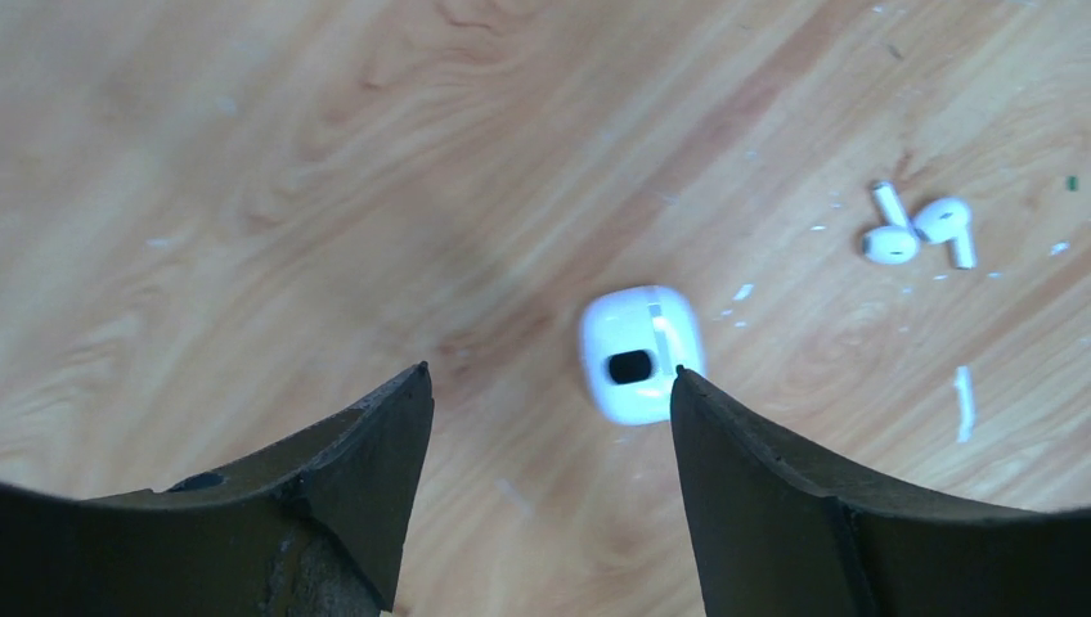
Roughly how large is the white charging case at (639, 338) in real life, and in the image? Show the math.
Actual size: about 5.3 cm
Edge pixels: (630, 290), (655, 422)
Size in pixels = sqrt((655 - 630)^2 + (422 - 290)^2) = 134 px
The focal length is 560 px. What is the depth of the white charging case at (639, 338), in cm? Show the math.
Depth = focal length * actual size / size in pixels = 560 * 5.3 / 134 = 22.1 cm
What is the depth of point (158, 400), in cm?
24.3
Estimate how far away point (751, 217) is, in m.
0.222
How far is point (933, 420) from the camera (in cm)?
23.4
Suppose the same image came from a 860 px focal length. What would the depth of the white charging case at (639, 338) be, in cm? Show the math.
Depth = focal length * actual size / size in pixels = 860 * 5.3 / 134 = 34.0 cm
